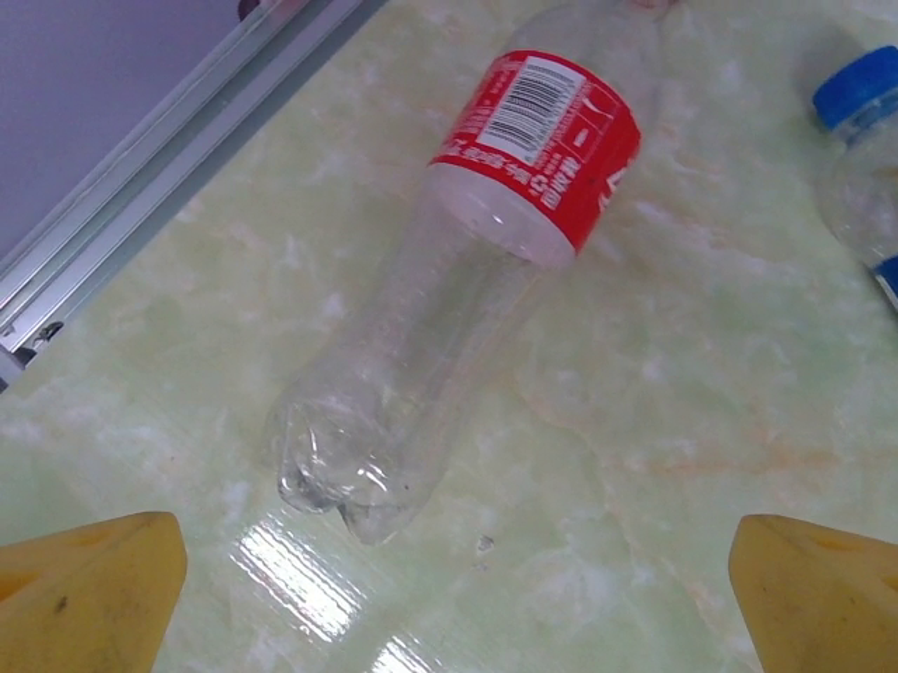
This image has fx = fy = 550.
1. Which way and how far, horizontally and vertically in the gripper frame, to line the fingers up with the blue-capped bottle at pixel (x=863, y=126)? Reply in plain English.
You'd move 15.4 centimeters right and 4.1 centimeters up.
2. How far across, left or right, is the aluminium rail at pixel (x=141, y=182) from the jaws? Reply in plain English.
Should be 15.4 centimeters left.
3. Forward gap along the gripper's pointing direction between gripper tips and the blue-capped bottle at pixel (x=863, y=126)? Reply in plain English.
15.5 centimeters or so.
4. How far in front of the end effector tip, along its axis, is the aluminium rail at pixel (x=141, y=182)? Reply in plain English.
About 19.5 centimeters.
